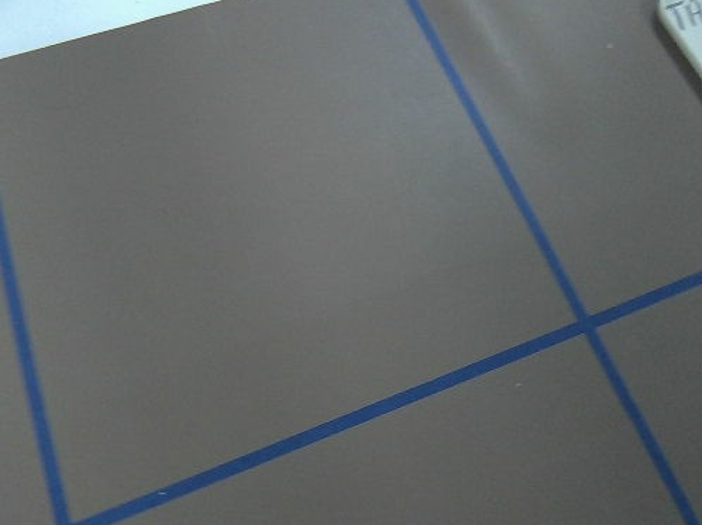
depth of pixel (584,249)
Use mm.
546 millimeters.
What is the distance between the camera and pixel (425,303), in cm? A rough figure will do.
51 centimeters.
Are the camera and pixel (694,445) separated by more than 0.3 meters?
Yep.
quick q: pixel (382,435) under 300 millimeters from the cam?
Nope.
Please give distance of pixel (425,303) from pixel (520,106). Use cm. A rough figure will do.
21 centimeters.
